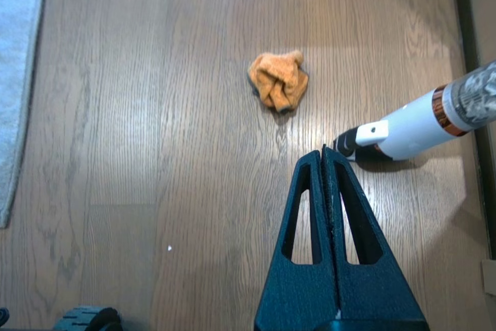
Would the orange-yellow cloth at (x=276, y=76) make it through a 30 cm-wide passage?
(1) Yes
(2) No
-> (1)
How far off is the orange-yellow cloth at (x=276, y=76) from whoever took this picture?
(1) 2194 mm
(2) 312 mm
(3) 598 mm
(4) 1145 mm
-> (3)
